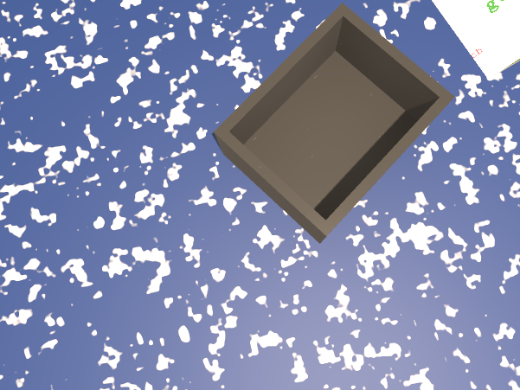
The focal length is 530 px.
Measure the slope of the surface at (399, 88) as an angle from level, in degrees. 90
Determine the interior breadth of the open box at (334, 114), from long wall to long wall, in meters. 0.068
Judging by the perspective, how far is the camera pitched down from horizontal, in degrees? 80
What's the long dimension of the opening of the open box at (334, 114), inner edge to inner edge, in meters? 0.089
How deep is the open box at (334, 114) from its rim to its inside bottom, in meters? 0.043
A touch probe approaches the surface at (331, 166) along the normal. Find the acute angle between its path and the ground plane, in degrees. 90
